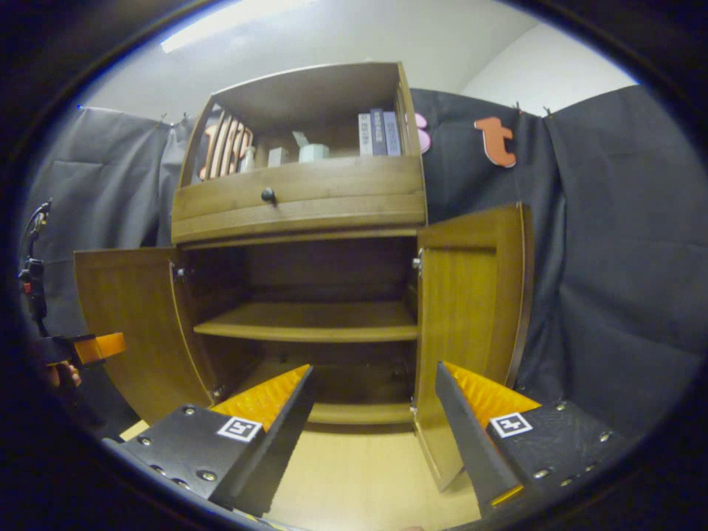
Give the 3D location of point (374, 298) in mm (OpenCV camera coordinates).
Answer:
(57, 106, 662)

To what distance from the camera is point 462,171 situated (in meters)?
0.724

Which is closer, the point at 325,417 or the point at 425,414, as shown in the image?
the point at 425,414

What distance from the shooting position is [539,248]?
66.9 centimetres

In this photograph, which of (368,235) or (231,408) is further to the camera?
(368,235)

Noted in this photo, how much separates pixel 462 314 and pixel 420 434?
0.386m

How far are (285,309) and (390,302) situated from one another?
27.6 centimetres

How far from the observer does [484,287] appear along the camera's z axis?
179mm

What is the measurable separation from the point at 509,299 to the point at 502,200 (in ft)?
2.518

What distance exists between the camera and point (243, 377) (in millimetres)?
560

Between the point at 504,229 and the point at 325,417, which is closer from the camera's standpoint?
the point at 504,229

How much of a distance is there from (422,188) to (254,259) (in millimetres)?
558

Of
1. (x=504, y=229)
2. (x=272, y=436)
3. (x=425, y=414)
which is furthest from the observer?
(x=425, y=414)

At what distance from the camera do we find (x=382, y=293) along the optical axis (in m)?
0.664

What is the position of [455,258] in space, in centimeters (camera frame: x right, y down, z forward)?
(11.2, -0.9, 24.4)

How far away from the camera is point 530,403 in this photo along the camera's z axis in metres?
0.069

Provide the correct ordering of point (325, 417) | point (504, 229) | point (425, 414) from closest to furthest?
point (504, 229) < point (425, 414) < point (325, 417)

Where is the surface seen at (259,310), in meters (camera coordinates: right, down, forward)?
(-0.247, 0.131, 0.567)

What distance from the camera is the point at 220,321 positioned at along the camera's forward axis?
47.1 cm

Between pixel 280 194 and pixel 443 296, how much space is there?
0.325 metres

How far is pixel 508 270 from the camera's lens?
137mm

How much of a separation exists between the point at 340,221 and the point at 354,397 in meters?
0.489

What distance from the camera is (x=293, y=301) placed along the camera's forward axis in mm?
654
